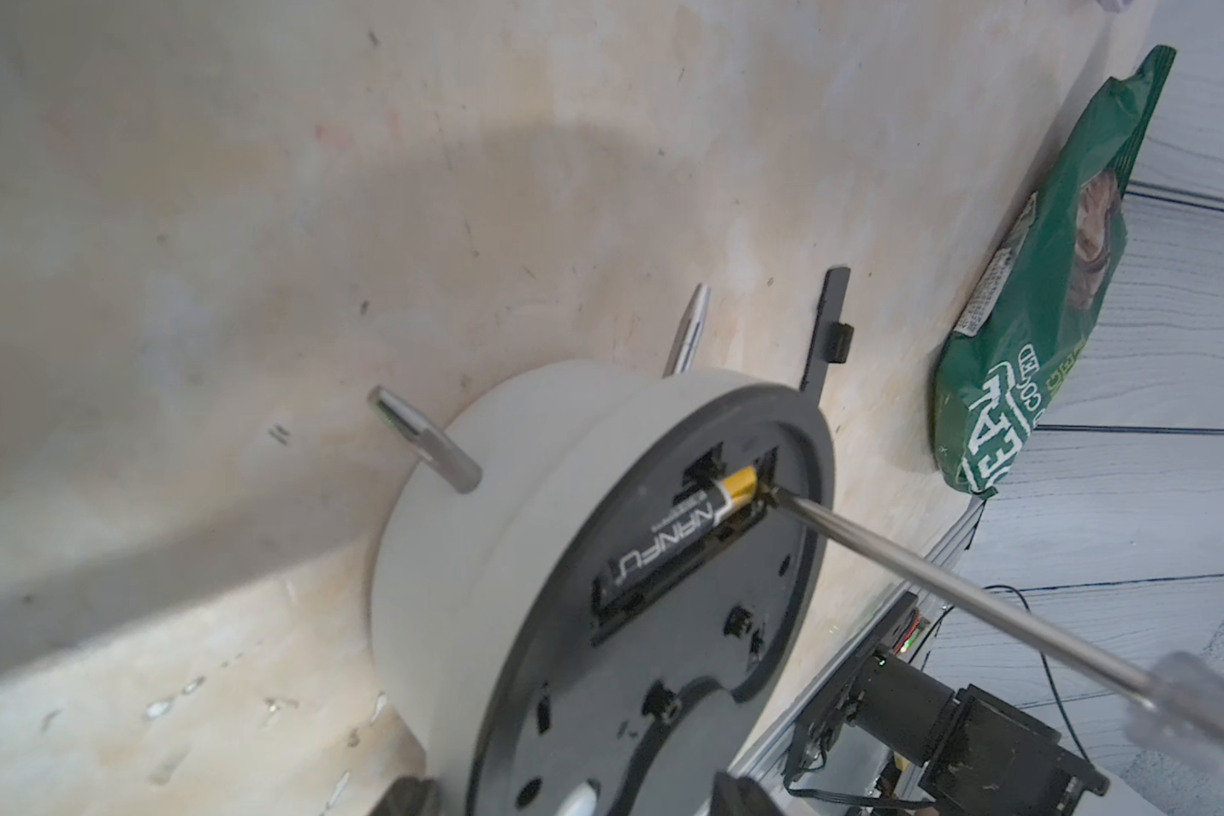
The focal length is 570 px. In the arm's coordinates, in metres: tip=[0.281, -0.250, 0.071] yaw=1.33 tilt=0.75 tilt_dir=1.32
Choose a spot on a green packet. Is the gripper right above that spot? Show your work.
Green packet: at (1027, 320)
Going straight down, the gripper lands at: (546, 777)
Error right in the picture ≈ 0.388 m
Error up in the picture ≈ 0.005 m
Picture right, in the arm's axes = (cos(yaw), sin(yaw)) = (cos(1.33), sin(1.33)) = (0.238, 0.971)
Picture up, in the arm's axes = (-sin(yaw), cos(yaw)) = (-0.971, 0.238)
Move = error right × picture right + error up × picture up = 0.388 × (0.238, 0.971) + 0.005 × (-0.971, 0.238) = (0.087, 0.378) m
Target = tip + move = (0.281, -0.250) + (0.087, 0.378) = (0.368, 0.128) m
Length of the move = √(0.087² + 0.378²) = 0.388 m
Lined up (within 0.02 m)? 0.388 ≥ 0.02, so no
